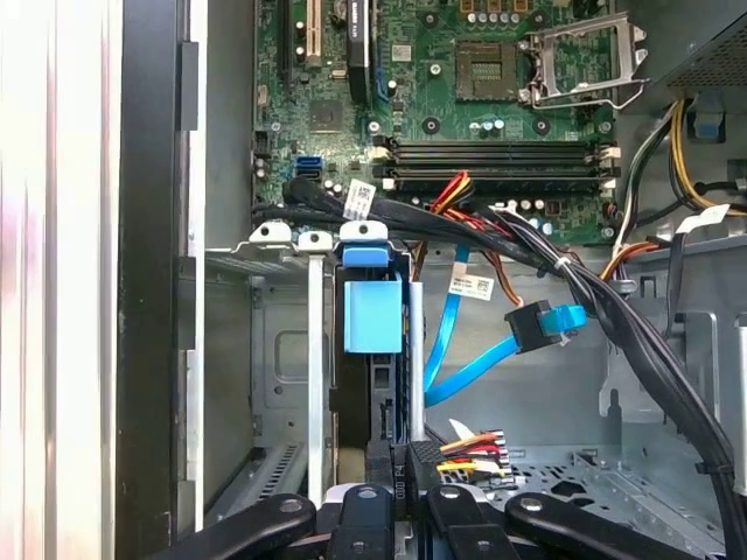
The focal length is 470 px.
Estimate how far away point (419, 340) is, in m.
0.178
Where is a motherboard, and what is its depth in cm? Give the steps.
Position in the image: (467, 70)
Opposite edges: (255, 122), (613, 122)
Size in the image = 613 - 255 = 358 px
Physical size ≈ 24.3 cm
Depth = focal length * physical size / size in the image = 470 * 24.3 / 358 = 31.9 cm
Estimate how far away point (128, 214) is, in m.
0.154
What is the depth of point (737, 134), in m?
0.322
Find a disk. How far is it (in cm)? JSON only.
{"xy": [371, 319], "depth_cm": 16.9}
